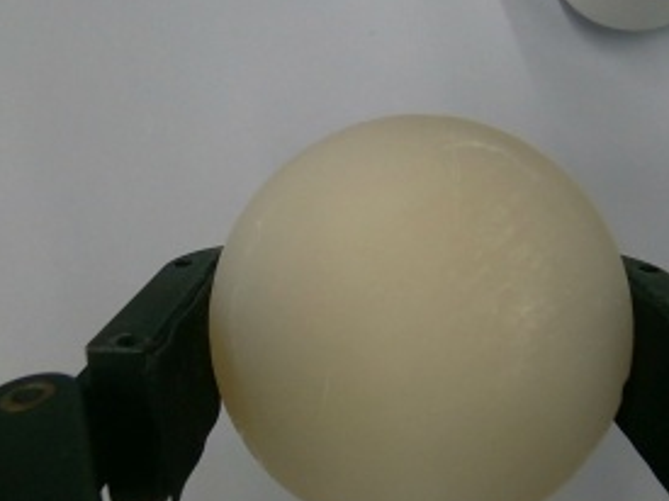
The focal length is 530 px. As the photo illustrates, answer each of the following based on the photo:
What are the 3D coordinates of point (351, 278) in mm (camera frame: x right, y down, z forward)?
(2, 4, 71)

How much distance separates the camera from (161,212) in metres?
0.158

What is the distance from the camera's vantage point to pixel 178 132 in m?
0.161

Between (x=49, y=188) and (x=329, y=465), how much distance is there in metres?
0.133

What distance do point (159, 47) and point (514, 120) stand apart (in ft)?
0.366

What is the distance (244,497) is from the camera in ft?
0.469

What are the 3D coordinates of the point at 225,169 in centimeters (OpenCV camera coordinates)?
(-3.2, -2.4, 15.8)

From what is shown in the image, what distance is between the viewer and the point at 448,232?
7.1 cm

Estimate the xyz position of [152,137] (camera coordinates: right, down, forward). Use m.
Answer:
(-0.055, -0.034, 0.162)

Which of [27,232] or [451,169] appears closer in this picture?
[451,169]

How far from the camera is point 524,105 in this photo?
15.2 cm

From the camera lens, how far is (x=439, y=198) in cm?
7.1

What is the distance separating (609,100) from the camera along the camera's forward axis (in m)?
0.150

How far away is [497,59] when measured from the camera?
0.508ft

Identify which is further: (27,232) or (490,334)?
(27,232)

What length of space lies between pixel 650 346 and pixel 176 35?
0.155 meters

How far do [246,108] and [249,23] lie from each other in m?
0.028

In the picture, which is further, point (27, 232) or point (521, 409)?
point (27, 232)

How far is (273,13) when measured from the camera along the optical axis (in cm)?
16.4

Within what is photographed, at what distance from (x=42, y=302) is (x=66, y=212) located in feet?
0.090

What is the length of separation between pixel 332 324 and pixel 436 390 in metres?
0.016
